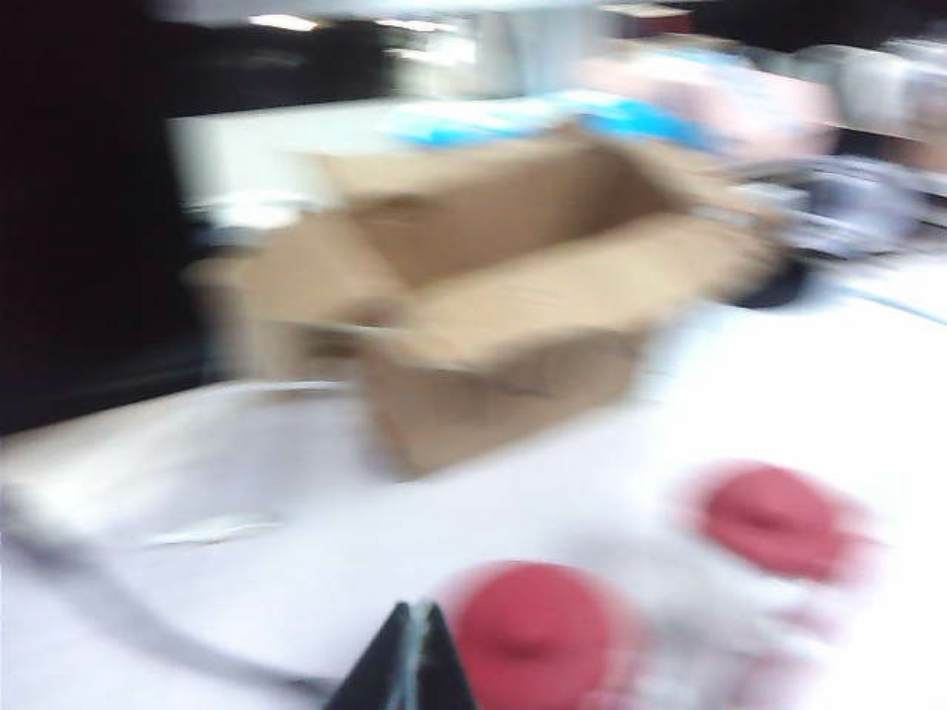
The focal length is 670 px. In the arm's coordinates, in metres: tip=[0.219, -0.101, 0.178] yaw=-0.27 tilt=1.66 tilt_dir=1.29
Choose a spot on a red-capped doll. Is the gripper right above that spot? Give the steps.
Red-capped doll: at (536, 629)
Spot straight below the gripper: below the picture
Gap right in the picture ≈ 0.019 m
Gap up in the picture ≈ 0.081 m
Picture right, in the arm's axes = (cos(yaw), sin(yaw)) = (cos(-0.27), sin(-0.27)) = (0.964, -0.267)
Picture up, in the arm's axes = (-sin(yaw), cos(yaw)) = (0.267, 0.964)
Move = gap right * picture right + gap up * picture up = 0.019 * (0.964, -0.267) + 0.081 * (0.267, 0.964) = (0.040, 0.073) m
New position = tip + move = (0.219, -0.101) + (0.040, 0.073) = (0.259, -0.028) m
Length of the move = sqrt(0.040^2 + 0.073^2) = 0.083 m
Lined up (within 0.02 m)? 0.083 >= 0.02, so no
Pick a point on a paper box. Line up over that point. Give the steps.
Paper box: at (503, 311)
Spot straight below the gripper: below the picture
Gap right in the picture ≈ 0.014 m
Gap up in the picture ≈ 0.206 m
Picture right, in the arm's axes = (cos(yaw), sin(yaw)) = (cos(-0.27), sin(-0.27)) = (0.964, -0.267)
Picture up, in the arm's axes = (-sin(yaw), cos(yaw)) = (0.267, 0.964)
Move = gap right * picture right + gap up * picture up = 0.014 * (0.964, -0.267) + 0.206 * (0.267, 0.964) = (0.068, 0.195) m
New position = tip + move = (0.219, -0.101) + (0.068, 0.195) = (0.287, 0.094) m
Length of the move = sqrt(0.068^2 + 0.195^2) = 0.207 m
Lined up before the move (within 0.02 m)? 0.207 >= 0.02, so no
